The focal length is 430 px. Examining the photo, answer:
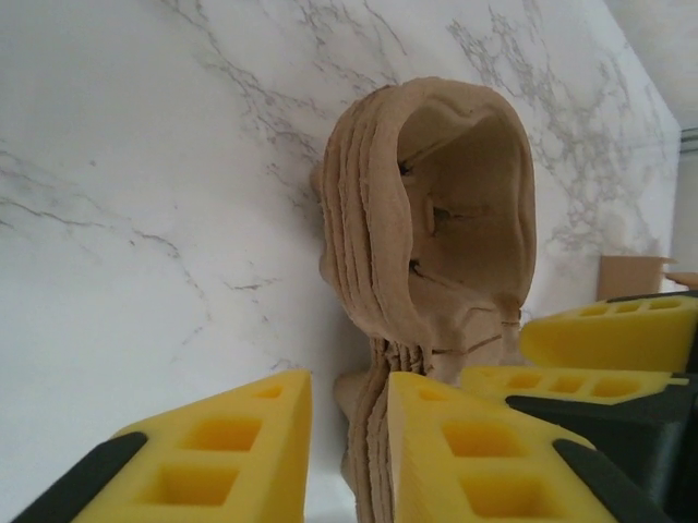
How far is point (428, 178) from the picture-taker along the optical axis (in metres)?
0.22

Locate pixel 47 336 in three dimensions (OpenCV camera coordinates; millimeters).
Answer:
(-101, 26, 142)

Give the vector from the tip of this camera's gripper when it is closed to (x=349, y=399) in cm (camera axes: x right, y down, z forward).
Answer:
(0.0, 3.8, 11.1)

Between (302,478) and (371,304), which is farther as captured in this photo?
(371,304)

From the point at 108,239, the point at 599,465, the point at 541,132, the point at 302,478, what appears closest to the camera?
the point at 599,465

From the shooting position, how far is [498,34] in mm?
312

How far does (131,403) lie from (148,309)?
3.5 cm

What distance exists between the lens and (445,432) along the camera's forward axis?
70mm

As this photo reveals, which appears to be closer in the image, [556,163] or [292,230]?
[292,230]

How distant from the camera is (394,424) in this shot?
3.38 inches

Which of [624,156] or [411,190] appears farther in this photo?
[624,156]

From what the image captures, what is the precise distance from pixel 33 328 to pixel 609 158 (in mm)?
519

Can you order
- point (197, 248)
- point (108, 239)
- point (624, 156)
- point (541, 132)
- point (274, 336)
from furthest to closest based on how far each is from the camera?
point (624, 156) > point (541, 132) > point (274, 336) > point (197, 248) > point (108, 239)

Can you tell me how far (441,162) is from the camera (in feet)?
0.70

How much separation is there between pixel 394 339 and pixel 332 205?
56 mm

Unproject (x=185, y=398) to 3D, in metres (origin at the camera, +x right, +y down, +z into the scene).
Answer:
(-0.066, 0.056, 0.172)

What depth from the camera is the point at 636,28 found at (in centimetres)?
48.7

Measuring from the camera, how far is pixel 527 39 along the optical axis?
1.114 ft

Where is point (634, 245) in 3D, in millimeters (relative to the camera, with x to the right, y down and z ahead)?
(352, -17, 520)

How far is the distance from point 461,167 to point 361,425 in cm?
12.9

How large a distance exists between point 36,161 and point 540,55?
14.45 inches

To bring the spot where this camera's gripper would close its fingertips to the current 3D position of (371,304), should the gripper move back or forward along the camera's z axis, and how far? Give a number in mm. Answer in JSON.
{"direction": "forward", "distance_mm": 64}

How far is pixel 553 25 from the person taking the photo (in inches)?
14.48

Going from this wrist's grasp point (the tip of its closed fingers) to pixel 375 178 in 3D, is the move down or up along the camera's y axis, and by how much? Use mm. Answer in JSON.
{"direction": "up", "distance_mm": 57}

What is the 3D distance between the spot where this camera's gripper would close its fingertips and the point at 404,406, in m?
0.02

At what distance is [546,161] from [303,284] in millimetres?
268

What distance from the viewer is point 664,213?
0.60m
